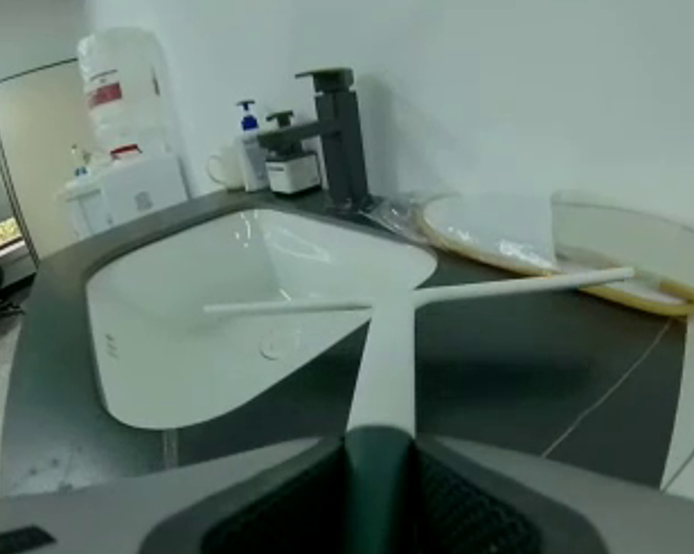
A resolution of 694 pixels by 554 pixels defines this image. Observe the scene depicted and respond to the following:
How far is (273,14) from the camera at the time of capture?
0.50 meters

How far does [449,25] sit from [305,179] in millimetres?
350

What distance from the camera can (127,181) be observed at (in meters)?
1.10

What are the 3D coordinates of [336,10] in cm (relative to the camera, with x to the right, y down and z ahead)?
(-2.1, -38.0, 40.4)

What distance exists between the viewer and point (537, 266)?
0.808 ft

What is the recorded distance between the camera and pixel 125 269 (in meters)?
0.49

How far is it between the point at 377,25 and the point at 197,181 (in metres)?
0.96

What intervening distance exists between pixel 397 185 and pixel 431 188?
0.06m

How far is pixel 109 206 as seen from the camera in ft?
3.63

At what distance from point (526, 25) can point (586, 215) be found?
0.19m

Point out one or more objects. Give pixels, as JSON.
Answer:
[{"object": "squeegee", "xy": [379, 363]}]

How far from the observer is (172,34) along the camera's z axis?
852 mm

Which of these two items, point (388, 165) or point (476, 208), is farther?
point (388, 165)

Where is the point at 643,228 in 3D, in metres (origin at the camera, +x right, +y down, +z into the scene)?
(0.259, -0.040, 0.232)

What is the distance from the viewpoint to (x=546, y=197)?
30.9cm

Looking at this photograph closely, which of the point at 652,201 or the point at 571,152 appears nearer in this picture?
the point at 652,201

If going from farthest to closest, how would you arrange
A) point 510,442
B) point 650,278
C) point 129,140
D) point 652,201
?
point 129,140 → point 652,201 → point 650,278 → point 510,442

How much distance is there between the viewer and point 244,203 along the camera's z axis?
627mm
